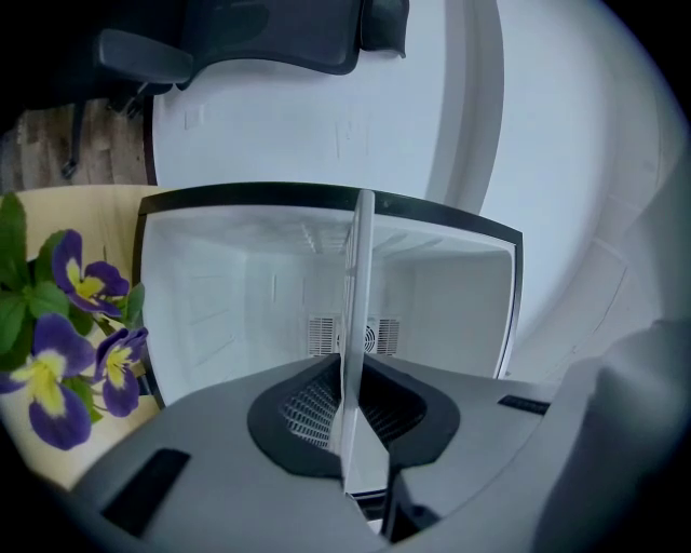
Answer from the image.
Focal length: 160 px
Report the depth value at the spot at [216, 360]. [millimetres] Leave out the unit.
Answer: 195
Ranking the spot at [316, 273] and the spot at [379, 166] by distance from the camera, which comes out farther?
Answer: spot at [379, 166]
What's the extra depth of the spot at [356, 167] beyond the spot at [388, 305]? [millimetres] Leave out the unit.
Answer: 169
How far does the spot at [303, 337] lie from the point of view of this shot? [millimetres] Leave out the unit.
Answer: 320
What's the distance to the spot at [299, 131] from the camera position? [millimetres] Leave out the unit.
Answer: 425
How far apart, point to point, are the spot at [316, 273] and the spot at [216, 360]? [millimetres] Leave out the unit.
Answer: 230
